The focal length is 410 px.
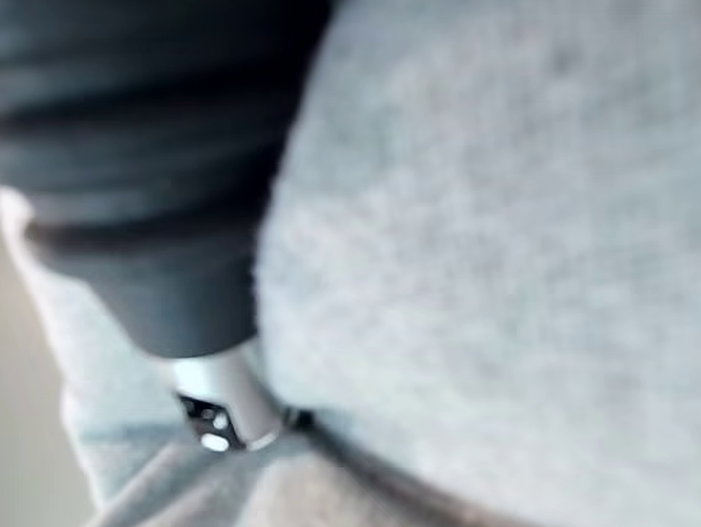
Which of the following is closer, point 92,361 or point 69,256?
point 69,256

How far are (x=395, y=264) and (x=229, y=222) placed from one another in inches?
1.14

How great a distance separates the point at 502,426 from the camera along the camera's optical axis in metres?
0.070

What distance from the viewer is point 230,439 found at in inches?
3.39

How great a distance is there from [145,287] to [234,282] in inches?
0.62

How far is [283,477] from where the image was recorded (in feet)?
0.263

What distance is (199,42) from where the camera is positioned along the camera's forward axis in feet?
0.189

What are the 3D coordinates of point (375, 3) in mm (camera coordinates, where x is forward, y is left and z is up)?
(67, -4, 41)

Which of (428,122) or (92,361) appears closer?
(428,122)

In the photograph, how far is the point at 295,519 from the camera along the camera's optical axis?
7.3 centimetres

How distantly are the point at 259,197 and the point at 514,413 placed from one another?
0.057m

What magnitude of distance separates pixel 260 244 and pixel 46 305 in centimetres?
5.7

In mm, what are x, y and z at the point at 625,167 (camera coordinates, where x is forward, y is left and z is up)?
(54, -35, 12)

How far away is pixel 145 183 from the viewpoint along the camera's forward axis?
0.202ft

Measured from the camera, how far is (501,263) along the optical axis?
0.063 metres

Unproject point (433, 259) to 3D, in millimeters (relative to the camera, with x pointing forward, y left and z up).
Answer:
(67, -14, 1)

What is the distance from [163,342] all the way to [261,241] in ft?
0.096

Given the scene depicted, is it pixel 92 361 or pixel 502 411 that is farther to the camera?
pixel 92 361

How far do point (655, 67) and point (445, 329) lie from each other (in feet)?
0.147

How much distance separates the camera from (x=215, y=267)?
0.071m

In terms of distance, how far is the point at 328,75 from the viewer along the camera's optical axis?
3.01 inches
